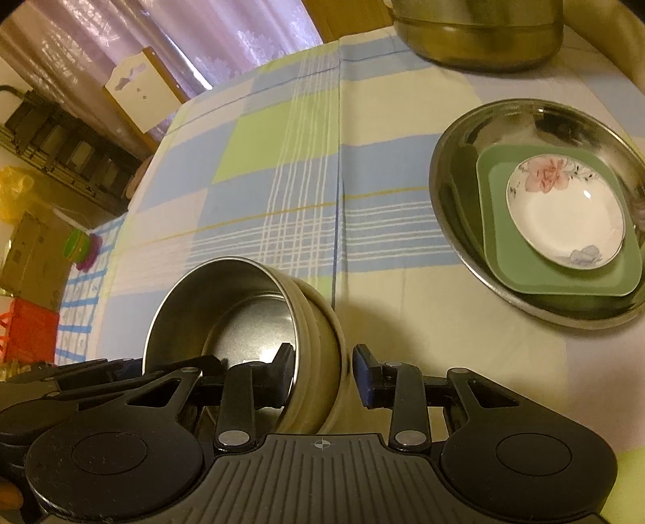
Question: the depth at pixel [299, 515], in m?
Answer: About 0.037 m.

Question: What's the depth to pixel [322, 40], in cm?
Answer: Pixel [322, 40] sits about 45.7 cm away.

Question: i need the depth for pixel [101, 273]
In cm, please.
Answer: Roughly 98.3 cm from the viewpoint.

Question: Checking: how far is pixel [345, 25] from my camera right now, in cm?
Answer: Around 42.1 cm.

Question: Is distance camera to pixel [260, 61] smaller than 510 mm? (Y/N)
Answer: N

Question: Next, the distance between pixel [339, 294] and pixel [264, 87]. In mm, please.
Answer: Around 424 mm.

